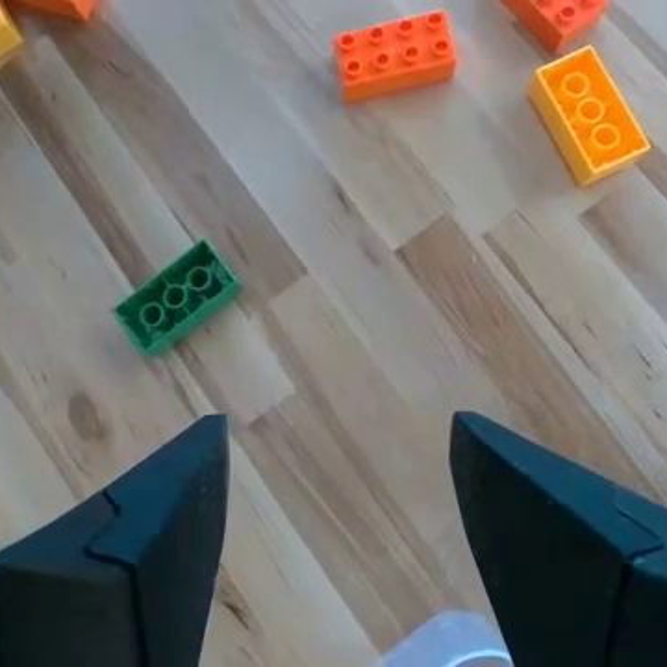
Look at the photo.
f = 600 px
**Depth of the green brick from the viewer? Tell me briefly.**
Roughly 331mm.

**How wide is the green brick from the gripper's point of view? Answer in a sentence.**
I'd estimate 36mm.

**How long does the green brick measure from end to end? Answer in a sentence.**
It's 65mm long.

